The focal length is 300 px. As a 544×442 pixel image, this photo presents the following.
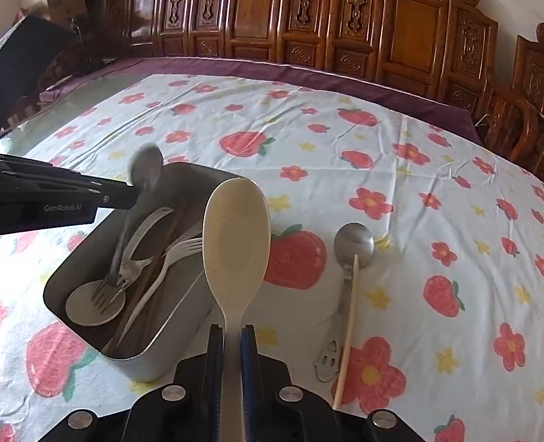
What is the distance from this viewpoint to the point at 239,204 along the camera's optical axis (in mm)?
142

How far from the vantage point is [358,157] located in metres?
0.439

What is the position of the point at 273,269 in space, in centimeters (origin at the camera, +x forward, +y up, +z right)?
(28.6, -4.6, 0.2)

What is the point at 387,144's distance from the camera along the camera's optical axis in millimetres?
479

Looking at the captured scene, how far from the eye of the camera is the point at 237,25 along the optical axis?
120.9 centimetres

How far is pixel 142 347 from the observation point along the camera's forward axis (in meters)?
0.218

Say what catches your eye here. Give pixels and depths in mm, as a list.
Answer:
- round pale ladle (95,302): 228 mm
- loose chopstick (348,328): 240 mm
- cream rice paddle (235,244): 136 mm
- pale fork (174,253): 267 mm

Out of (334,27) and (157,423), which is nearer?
(157,423)

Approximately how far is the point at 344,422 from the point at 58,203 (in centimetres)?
14.3

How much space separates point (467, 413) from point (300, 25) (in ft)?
4.518

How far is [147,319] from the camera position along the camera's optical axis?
238mm

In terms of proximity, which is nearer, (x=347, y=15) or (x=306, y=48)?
(x=347, y=15)

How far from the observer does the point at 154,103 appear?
593 mm

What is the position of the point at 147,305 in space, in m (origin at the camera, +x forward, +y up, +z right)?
(0.247, -0.075, -0.112)

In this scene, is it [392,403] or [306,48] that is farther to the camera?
[306,48]

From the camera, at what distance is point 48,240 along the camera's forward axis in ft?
0.994

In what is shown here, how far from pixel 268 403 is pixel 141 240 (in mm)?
265

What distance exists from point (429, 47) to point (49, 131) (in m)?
1.318
